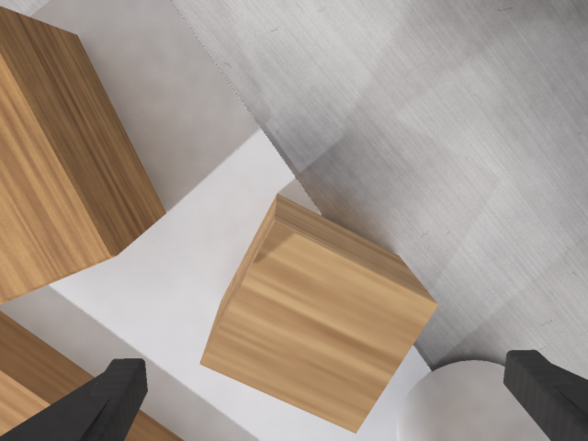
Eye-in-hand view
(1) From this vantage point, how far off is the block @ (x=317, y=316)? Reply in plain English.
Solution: The estimated depth of the block @ (x=317, y=316) from the camera is 131 mm.
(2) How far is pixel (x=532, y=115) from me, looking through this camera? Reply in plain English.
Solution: The distance between the camera and pixel (x=532, y=115) comes out to 167 mm.
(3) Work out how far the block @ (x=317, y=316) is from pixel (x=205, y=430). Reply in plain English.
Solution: The distance from the block @ (x=317, y=316) to pixel (x=205, y=430) is 99 mm.
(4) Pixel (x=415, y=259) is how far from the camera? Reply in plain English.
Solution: The z-distance from the camera to pixel (x=415, y=259) is 179 mm.
